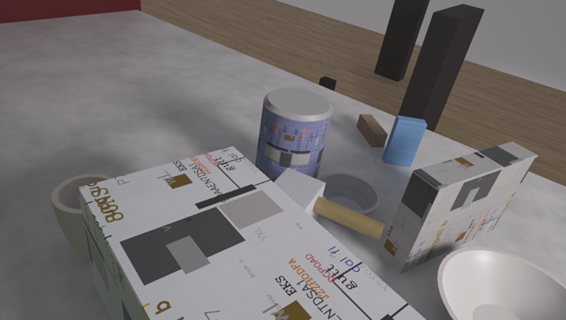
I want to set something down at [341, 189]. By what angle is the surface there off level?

69°

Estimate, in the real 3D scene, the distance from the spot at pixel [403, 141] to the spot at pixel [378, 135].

5 centimetres

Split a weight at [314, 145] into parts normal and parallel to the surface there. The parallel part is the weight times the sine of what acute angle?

90°

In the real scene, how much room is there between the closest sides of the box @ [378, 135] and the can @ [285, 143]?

14 centimetres

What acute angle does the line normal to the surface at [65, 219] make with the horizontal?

2°

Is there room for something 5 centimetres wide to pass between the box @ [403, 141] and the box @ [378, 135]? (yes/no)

No

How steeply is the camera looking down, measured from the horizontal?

33°

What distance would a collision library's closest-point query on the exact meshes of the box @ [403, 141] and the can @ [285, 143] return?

12 centimetres

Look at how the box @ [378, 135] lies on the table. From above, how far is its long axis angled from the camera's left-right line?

78°

